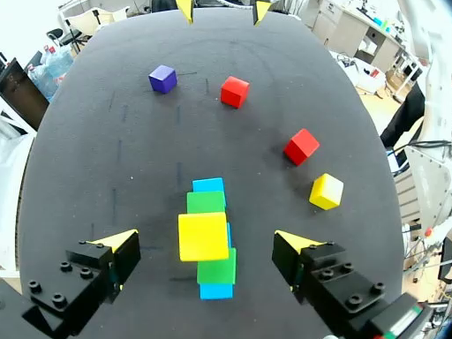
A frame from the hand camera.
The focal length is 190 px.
If the gripper always grabs whichever remaining object is closest to the camera, would it grab the green cube seen at (211, 271) earlier than the purple cube seen at (162, 78)? Format: JSON
Answer: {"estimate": "yes"}
Scanning the photo from the right edge inward, does the purple cube seen at (162, 78) show up earlier than the red cube seen at (235, 88)? Format: JSON
Answer: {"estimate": "no"}
